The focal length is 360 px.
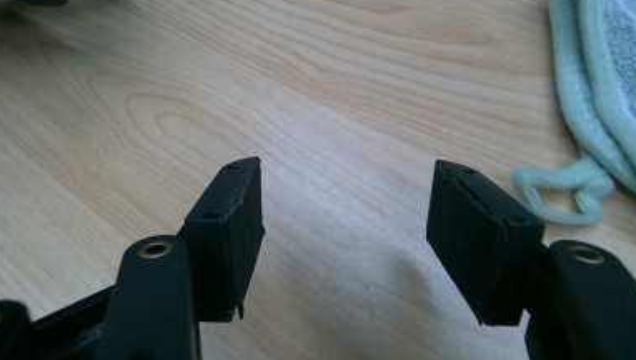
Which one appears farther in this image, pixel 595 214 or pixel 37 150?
pixel 37 150

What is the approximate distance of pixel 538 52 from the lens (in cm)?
16.8

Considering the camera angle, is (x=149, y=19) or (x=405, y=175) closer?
(x=405, y=175)

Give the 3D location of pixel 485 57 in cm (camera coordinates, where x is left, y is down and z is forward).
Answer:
(-7.8, -5.7, 16.8)

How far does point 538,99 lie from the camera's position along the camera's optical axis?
0.153 m

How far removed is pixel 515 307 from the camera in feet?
0.231

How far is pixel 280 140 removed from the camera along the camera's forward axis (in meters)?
0.147

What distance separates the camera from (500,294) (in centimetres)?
6.9

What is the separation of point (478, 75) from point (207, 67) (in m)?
0.126

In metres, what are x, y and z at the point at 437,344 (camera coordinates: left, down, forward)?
(-0.035, 0.048, 0.106)

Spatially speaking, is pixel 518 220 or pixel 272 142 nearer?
pixel 518 220

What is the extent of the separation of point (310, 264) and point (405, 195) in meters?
0.042

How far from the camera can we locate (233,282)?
0.072 metres

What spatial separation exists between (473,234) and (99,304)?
0.074 m

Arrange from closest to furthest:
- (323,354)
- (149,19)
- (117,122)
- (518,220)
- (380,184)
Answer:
(518,220), (323,354), (380,184), (117,122), (149,19)

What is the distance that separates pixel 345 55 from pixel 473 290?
0.129m

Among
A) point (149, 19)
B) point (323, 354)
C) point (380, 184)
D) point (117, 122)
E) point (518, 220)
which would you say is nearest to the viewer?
point (518, 220)

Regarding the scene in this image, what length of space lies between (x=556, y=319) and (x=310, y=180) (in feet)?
0.296

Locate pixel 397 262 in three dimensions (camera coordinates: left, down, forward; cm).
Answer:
(-2.6, 2.7, 11.9)

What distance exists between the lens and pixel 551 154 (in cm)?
13.8

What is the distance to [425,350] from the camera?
0.105m

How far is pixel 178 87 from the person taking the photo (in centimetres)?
16.6

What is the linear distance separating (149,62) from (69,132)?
0.050 m
